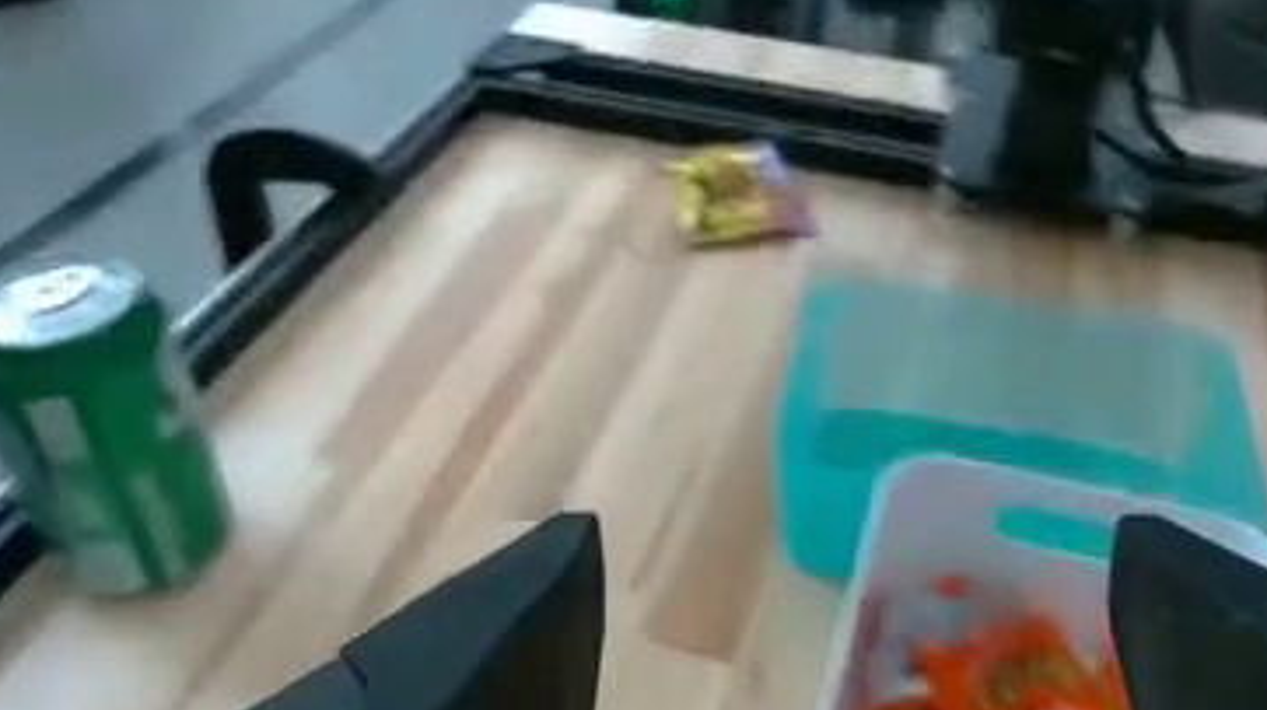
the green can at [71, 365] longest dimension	13 cm
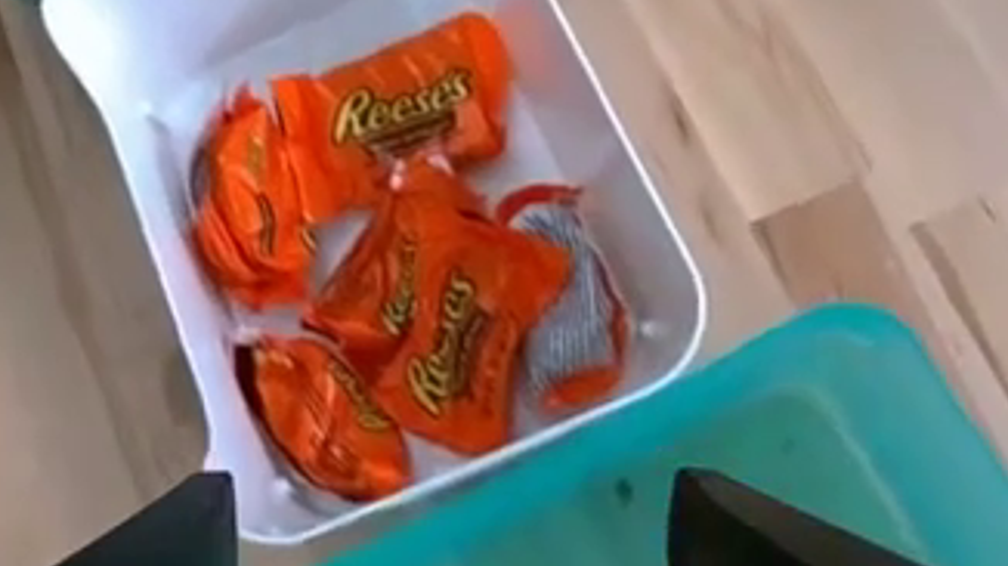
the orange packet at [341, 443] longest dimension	6 cm
